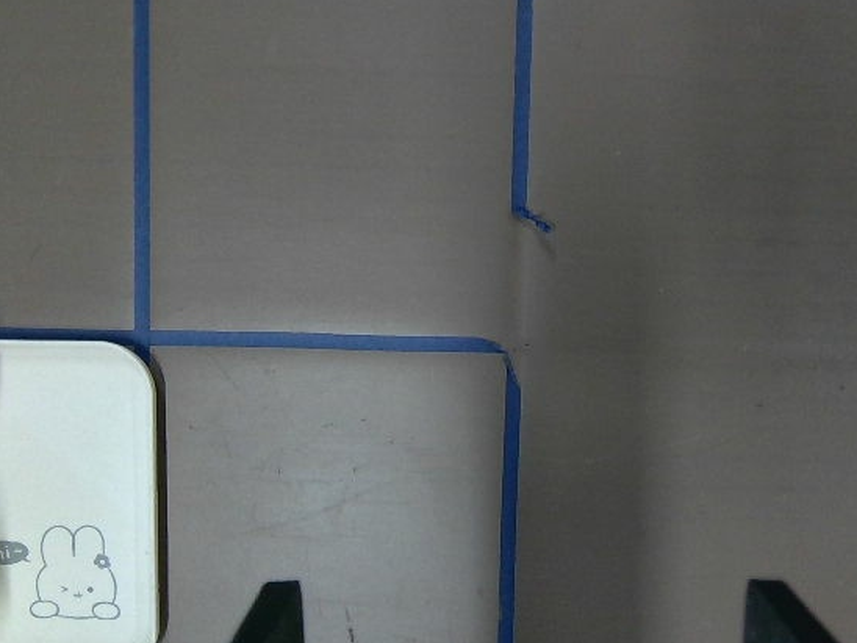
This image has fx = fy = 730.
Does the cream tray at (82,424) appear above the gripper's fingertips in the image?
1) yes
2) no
1
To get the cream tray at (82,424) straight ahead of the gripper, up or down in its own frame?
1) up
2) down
2
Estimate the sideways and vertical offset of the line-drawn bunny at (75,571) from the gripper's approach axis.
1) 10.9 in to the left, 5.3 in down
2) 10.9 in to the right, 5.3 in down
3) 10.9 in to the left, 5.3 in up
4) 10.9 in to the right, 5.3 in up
1
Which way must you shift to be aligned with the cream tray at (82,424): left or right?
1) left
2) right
1
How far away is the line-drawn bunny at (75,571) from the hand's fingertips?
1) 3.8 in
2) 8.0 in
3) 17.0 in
3
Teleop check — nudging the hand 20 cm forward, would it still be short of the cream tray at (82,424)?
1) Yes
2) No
1
